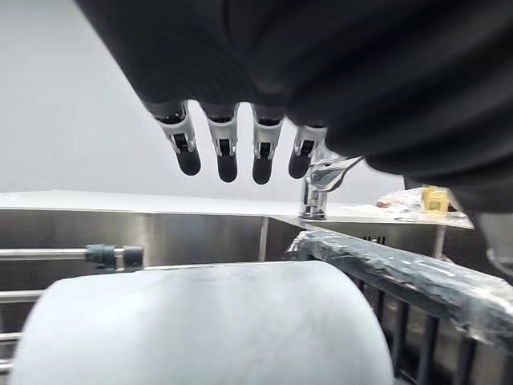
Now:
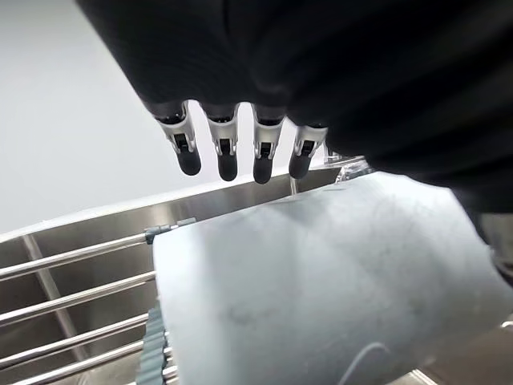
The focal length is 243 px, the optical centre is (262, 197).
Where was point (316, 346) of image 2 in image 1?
out of view
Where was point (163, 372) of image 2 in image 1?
out of view
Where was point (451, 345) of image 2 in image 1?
out of view
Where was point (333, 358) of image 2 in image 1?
out of view
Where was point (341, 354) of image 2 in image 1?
out of view
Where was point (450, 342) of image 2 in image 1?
out of view
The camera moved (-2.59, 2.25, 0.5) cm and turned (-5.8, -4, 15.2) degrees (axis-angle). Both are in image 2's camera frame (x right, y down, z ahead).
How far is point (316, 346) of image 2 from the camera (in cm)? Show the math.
Same point in image 1: out of view, so can't triangulate
Depth by eye ≈ 7.4 cm
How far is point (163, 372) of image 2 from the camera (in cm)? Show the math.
Same point in image 1: out of view, so can't triangulate
Depth by eye ≈ 7.9 cm
